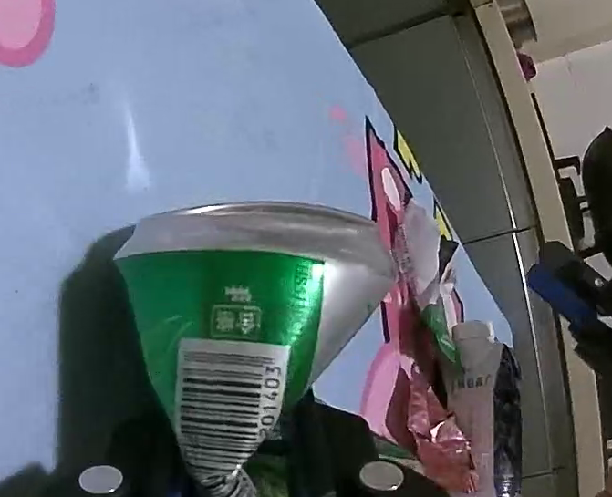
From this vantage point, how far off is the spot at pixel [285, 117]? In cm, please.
I'd say 22.8 cm.

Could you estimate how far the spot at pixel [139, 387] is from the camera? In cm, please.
12.3 cm, roughly.

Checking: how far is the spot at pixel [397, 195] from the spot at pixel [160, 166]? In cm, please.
Around 23.2 cm.

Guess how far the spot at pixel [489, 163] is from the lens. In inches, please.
I'd estimate 33.4 in.

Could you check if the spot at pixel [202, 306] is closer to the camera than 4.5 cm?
No

